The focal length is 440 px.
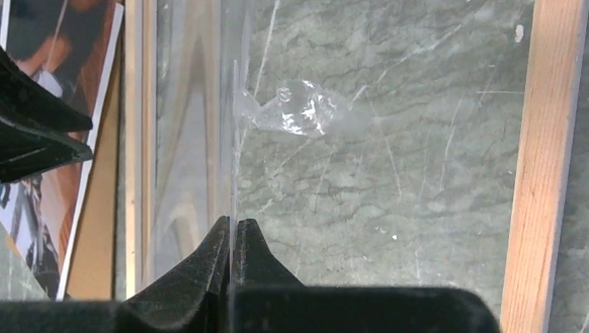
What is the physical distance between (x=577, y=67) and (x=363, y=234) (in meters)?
0.14

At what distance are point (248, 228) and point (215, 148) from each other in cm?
23.8

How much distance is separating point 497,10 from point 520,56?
0.03 metres

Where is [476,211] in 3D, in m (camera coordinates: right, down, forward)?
(0.094, 0.023, 0.238)

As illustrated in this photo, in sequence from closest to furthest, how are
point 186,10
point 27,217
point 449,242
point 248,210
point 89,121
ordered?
point 449,242 < point 248,210 < point 186,10 < point 89,121 < point 27,217

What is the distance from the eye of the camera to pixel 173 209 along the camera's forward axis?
0.39 m

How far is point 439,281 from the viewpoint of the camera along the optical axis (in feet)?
0.82

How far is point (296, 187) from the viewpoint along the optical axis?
306 millimetres

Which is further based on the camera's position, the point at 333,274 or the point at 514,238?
the point at 333,274

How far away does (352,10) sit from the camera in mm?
273

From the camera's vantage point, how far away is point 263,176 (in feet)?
1.06

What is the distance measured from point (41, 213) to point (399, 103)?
0.50m

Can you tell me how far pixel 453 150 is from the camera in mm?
243

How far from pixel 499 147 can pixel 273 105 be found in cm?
14.8

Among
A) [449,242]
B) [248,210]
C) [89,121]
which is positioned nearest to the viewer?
[449,242]

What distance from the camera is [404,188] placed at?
0.26 metres

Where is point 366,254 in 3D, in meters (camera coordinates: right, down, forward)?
(0.044, 0.055, 0.277)

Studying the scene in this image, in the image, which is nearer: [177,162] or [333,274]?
[333,274]

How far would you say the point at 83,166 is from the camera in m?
0.47

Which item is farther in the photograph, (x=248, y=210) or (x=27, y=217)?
(x=27, y=217)

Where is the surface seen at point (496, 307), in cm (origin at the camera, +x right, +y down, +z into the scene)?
(10.4, 7.3, 23.4)

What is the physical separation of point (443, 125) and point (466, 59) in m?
0.04

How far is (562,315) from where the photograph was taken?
218 mm
